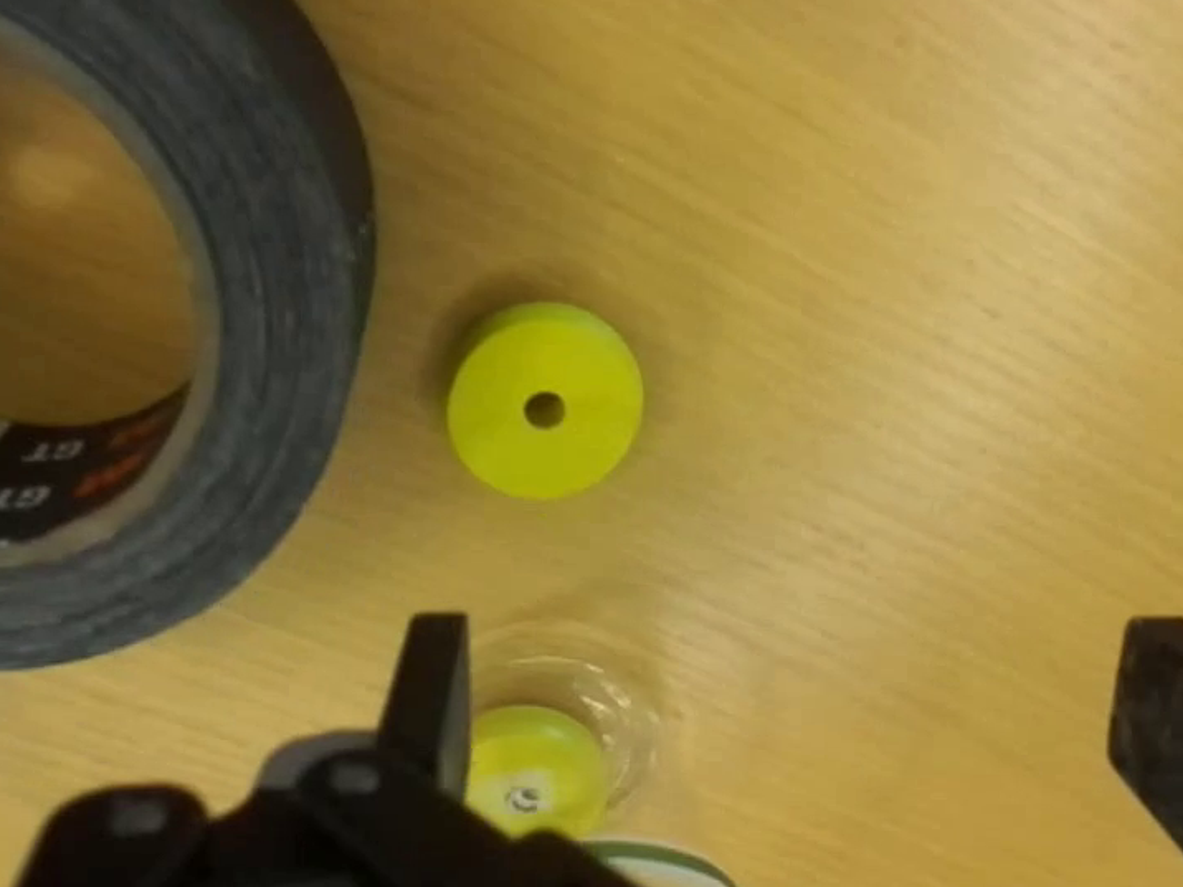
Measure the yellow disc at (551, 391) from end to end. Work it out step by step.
Actual span ≈ 3.7 cm
Opposite edges: (509, 492), (585, 311)
Span in the image = √((585 − 509)² + (492 − 311)²) = 196 px
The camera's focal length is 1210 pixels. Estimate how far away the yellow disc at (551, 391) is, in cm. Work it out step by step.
Distance from the camera = focal length × actual span ÷ span in the image = 1210 × 3.7 ÷ 196 = 22.8 cm
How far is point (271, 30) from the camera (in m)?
0.166
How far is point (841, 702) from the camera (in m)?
0.268
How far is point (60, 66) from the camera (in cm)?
15.2
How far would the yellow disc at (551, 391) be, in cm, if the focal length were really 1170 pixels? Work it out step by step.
Distance from the camera = focal length × actual span ÷ span in the image = 1170 × 3.7 ÷ 196 = 22.1 cm
